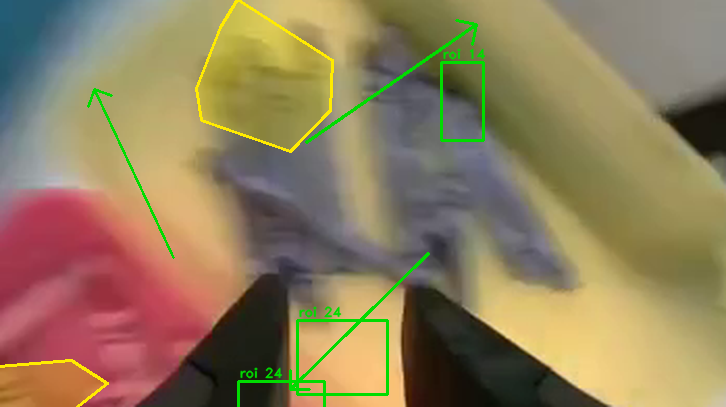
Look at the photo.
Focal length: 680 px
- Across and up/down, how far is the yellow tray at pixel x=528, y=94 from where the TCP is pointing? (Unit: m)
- Right: 0.075 metres / up: 0.008 metres.
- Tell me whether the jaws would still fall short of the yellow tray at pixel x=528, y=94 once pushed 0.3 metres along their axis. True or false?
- False.
